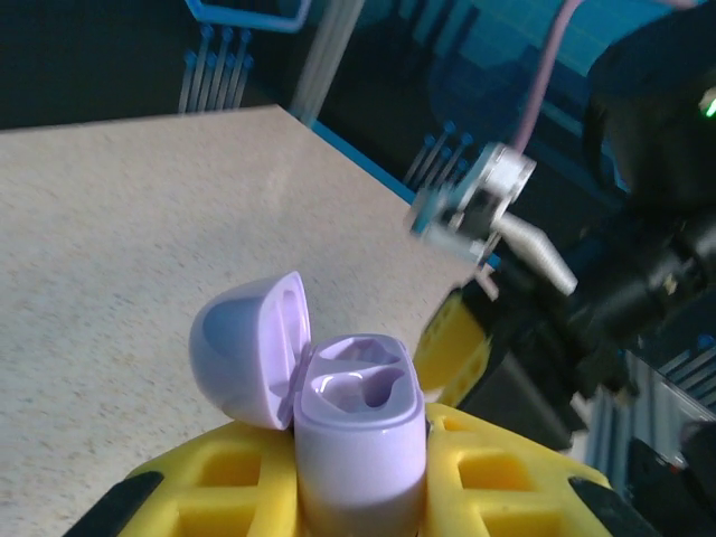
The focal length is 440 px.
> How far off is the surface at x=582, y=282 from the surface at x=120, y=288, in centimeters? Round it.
37 centimeters.
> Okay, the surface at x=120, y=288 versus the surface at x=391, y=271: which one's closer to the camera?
The surface at x=120, y=288.
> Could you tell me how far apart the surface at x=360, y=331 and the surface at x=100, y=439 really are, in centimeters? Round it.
26 centimeters.
